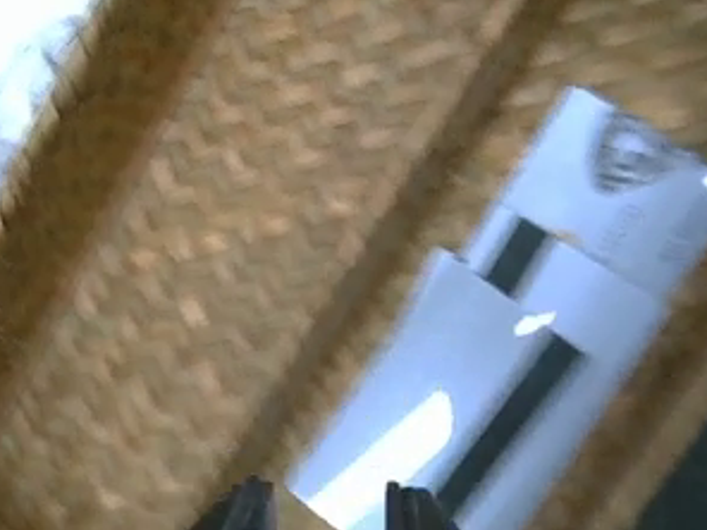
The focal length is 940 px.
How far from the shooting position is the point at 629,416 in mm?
259

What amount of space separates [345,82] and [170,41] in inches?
2.01

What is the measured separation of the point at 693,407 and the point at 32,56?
22.9 cm

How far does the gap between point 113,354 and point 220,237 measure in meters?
0.051

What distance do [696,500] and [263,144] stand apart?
0.534 ft

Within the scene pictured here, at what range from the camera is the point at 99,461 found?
0.297 metres

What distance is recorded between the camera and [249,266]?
289 millimetres

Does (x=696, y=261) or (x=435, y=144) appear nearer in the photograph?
(x=435, y=144)

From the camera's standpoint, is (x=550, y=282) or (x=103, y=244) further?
(x=103, y=244)

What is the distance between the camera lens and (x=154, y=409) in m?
0.294

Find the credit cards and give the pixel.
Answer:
(557,321)

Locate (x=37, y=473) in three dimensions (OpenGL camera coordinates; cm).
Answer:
(-10.3, -6.8, -30.1)

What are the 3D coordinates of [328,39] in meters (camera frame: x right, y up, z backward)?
(-0.007, 0.065, -0.286)

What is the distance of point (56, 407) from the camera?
300 millimetres

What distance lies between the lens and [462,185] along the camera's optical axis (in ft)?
0.902

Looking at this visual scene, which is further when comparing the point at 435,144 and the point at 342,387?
the point at 342,387

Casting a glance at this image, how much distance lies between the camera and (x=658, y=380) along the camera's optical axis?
258mm

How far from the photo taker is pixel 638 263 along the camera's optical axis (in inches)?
10.30
